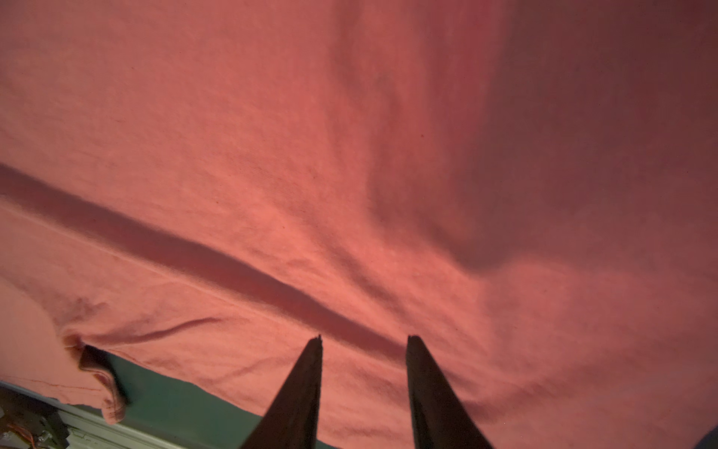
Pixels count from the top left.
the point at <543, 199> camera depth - 10.1 centimeters
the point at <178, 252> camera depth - 14.8 centimeters
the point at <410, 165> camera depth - 10.7 centimeters
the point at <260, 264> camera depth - 14.1 centimeters
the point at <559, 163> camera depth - 9.6 centimeters
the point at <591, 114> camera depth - 8.8 centimeters
